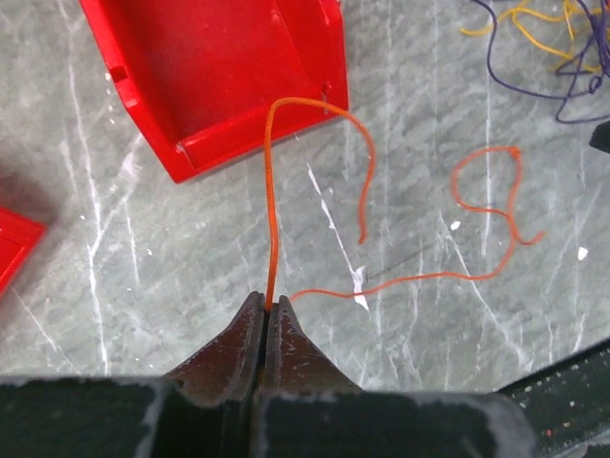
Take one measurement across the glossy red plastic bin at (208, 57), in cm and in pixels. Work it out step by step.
True size ≈ 13.1 cm
Edge pixels: (117, 91), (347, 91)
Size in the image = 347 - 117 = 230 px
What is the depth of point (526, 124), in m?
0.326
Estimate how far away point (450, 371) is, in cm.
34.0
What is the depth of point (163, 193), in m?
0.305
